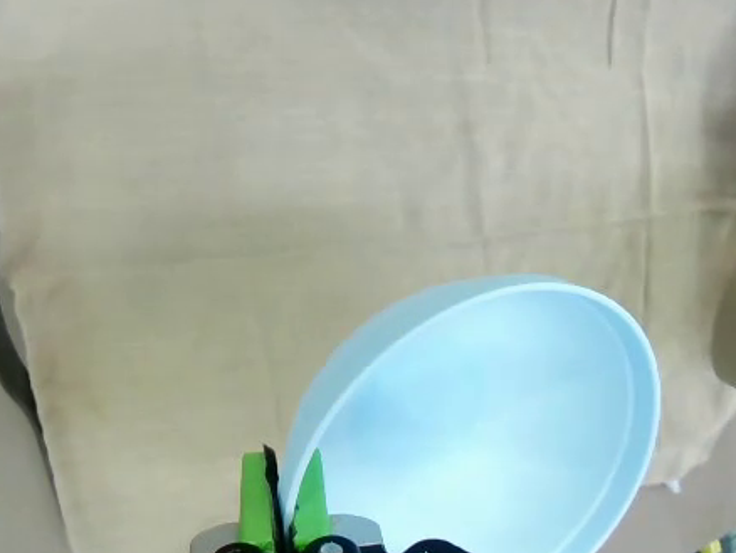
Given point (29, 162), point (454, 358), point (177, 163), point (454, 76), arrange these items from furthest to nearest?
point (454, 76), point (177, 163), point (29, 162), point (454, 358)

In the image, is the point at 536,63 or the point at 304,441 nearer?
the point at 304,441

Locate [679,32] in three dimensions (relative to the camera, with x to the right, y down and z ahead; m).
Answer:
(0.176, -0.135, 0.293)

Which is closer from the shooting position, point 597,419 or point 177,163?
point 597,419

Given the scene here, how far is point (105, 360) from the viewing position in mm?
236

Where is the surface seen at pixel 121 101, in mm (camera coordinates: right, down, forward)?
(-96, -69, 220)

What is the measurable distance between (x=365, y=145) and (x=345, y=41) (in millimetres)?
45

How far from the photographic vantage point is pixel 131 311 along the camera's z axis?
238mm

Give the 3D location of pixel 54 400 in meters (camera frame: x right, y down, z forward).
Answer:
(-0.128, 0.052, 0.225)

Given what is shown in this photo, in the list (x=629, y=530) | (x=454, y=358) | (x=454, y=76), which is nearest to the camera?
(x=454, y=358)

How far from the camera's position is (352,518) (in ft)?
0.389

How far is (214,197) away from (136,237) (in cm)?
3.5

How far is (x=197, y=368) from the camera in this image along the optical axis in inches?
9.95

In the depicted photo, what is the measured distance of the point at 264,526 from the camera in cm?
11.3

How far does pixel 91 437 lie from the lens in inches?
9.27

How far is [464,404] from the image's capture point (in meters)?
0.159

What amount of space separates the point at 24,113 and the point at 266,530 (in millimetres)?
180

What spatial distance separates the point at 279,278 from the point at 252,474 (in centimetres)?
13.4

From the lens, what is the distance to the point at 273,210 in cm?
24.9

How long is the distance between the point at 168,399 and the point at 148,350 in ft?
0.077

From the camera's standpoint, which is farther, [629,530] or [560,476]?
[629,530]

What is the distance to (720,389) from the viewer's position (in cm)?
34.8

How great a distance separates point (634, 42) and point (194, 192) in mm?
237
